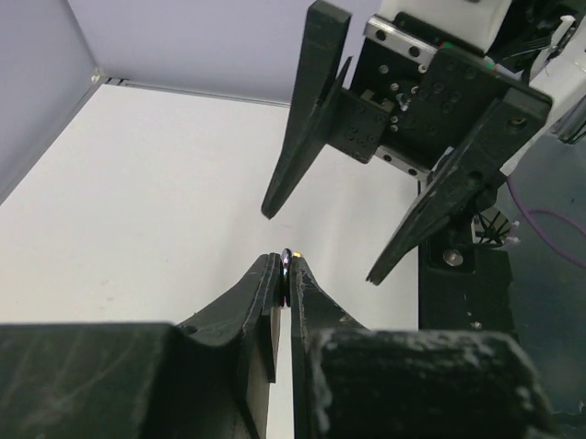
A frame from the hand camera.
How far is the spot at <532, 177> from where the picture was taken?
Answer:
Depth: 65.8 cm.
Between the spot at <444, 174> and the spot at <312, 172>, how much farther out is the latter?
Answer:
Approximately 46.6 cm.
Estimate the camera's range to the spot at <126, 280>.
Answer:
53.1 cm or so.
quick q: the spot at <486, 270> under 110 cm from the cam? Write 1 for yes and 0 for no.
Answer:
1
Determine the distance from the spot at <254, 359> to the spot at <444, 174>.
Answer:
The distance is about 15.6 cm.
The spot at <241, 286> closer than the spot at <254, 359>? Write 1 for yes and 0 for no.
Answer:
0
